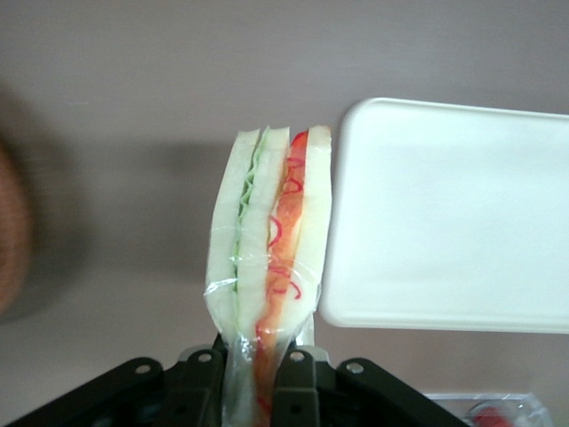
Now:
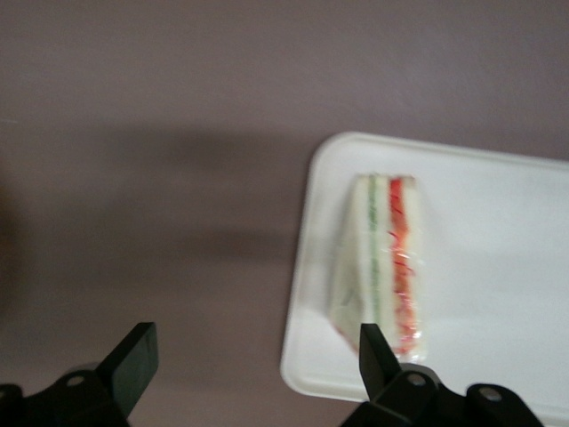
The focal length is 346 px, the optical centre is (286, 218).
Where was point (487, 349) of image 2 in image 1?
[487, 268]
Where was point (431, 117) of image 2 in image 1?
[437, 82]
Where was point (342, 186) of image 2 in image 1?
[370, 142]
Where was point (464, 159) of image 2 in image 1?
[463, 114]
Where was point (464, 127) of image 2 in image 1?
[462, 88]
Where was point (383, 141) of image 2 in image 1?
[401, 103]
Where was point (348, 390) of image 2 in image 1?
[380, 316]
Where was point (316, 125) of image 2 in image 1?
[348, 93]
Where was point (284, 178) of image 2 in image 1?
hidden
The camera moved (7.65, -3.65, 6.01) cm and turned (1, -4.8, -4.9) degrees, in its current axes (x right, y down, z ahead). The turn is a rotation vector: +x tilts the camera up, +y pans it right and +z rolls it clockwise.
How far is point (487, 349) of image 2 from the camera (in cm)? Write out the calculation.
Same point in image 1: (487, 268)
Lens distortion: small
With the camera's turn undone = (487, 268) rotated by (-1, 4.8, 4.9) degrees = (523, 296)
Shift in y = 296 - 349 = -53 px
Pixels from centre = 296 - 218 = 78 px
Depth = (focal length · move down - pixels from centre · move ahead) / shift = (346 · (-3.65) - 78 · 6.01) / (-53) = (-1262.9 - 468.78) / (-53) = -1731.68 / (-53) = 32.7 cm
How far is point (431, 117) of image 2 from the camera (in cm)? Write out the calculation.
Same point in image 1: (437, 82)
Lens distortion: small
With the camera's turn undone = (437, 82) rotated by (-1, 4.8, 4.9) degrees = (483, 98)
Shift in x = 483 - 431 = 52 px
Pixels from centre = 483 - 286 = 197 px
Depth = (focal length · move right - pixels from centre · move ahead) / shift = (346 · 7.65 - 197 · 6.01) / 52 = (2646.9 - 1183.97) / 52 = 1462.93 / 52 = 28.1 cm
